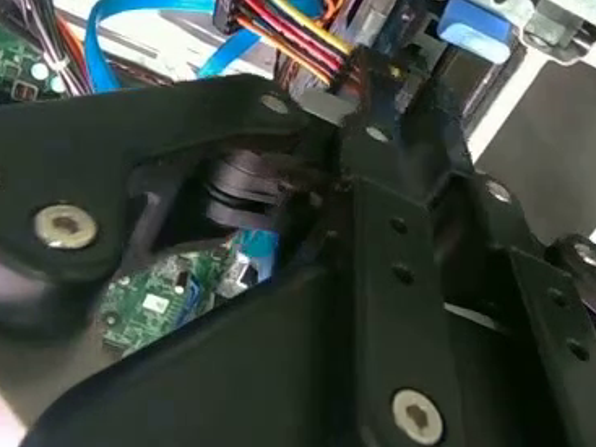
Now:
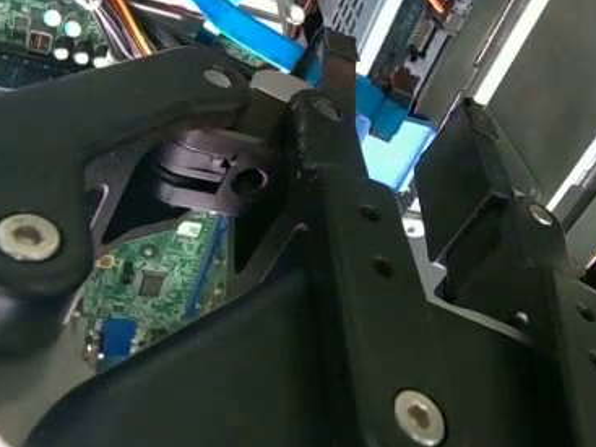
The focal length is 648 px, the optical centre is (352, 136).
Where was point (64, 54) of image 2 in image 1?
hidden
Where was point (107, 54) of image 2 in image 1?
hidden
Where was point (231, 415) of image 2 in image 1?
on the gripper
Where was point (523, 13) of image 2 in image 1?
[468, 139]
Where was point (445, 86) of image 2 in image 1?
hidden
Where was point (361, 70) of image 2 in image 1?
hidden
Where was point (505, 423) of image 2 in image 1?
on the gripper
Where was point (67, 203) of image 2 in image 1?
on the gripper
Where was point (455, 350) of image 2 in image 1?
on the gripper
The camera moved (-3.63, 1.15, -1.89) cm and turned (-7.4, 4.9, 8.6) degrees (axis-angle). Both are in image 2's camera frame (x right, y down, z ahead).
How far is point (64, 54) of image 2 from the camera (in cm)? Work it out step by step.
Match in image 1: hidden, so can't triangulate
Estimated depth ~ 30.3 cm
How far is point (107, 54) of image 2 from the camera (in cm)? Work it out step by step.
Match in image 1: hidden, so can't triangulate
Estimated depth ~ 30.6 cm
